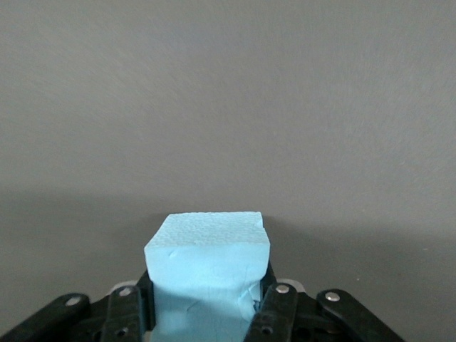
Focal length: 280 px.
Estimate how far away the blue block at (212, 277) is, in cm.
13.1
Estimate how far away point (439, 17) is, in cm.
19.3
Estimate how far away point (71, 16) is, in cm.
19.4
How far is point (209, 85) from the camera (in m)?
0.20
